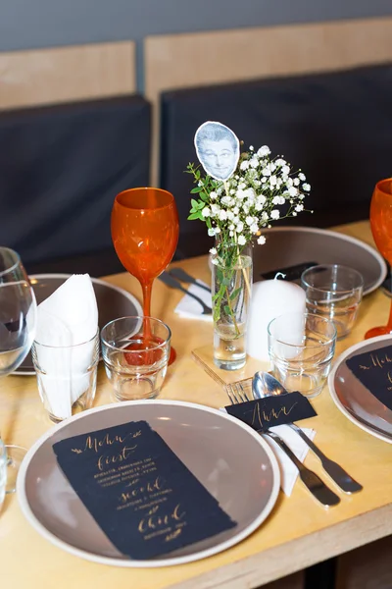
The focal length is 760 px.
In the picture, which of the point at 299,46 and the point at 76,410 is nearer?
the point at 76,410

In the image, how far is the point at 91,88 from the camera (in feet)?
7.82

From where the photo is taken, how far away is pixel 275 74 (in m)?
2.62

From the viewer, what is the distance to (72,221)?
7.48 ft

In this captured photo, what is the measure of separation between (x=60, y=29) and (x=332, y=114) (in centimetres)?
90

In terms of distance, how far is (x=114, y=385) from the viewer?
3.59 ft

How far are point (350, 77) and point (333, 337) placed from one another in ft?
5.16

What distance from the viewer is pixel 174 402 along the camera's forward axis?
105 centimetres

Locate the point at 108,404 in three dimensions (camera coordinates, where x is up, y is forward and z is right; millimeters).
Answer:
(-150, 1036, -119)

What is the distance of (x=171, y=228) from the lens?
3.80ft

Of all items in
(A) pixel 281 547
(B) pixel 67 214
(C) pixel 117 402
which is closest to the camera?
(A) pixel 281 547

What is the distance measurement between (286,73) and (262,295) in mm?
1626

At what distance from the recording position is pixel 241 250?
111cm

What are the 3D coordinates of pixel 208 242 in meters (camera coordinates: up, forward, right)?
(0.16, 2.33, 0.04)

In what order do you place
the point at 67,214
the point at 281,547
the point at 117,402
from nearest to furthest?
the point at 281,547, the point at 117,402, the point at 67,214

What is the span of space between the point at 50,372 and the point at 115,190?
1.31m

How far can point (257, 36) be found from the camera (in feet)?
8.35

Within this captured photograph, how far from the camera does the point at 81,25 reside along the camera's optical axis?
7.77 feet

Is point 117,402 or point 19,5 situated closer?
point 117,402

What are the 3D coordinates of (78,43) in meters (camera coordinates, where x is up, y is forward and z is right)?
(0.78, 2.39, -0.37)

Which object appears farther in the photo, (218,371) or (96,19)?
(96,19)

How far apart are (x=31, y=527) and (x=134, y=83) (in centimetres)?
184

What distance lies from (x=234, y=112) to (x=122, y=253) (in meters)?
1.27
